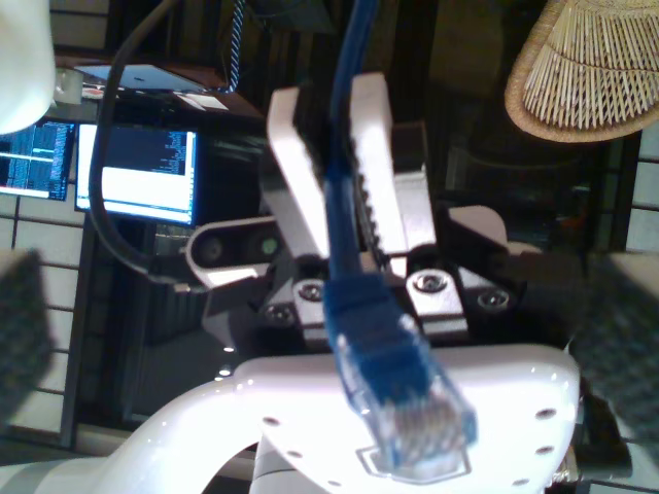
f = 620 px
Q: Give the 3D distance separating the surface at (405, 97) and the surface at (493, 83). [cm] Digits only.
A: 37.5
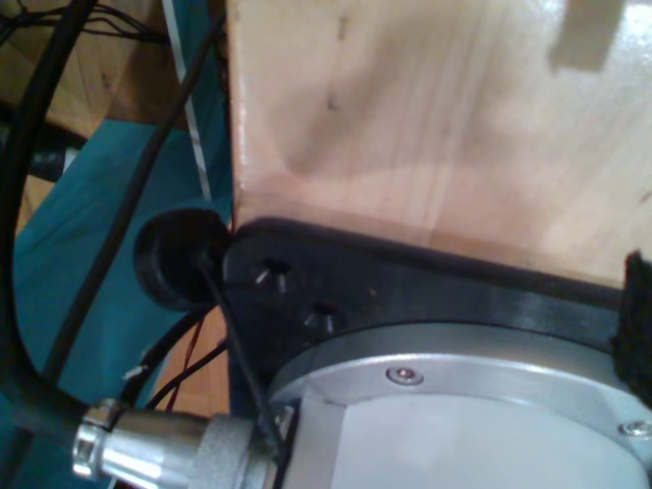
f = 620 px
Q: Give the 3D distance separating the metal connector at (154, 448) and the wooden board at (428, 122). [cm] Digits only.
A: 10.7
